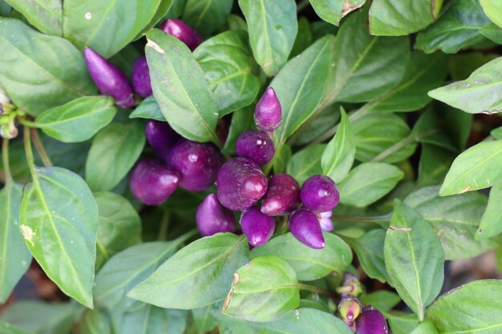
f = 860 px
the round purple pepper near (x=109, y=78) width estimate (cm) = 1.0
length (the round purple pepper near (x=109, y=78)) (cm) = 2.6
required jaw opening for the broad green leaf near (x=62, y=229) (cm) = 2.5
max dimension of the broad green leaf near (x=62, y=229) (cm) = 4.7
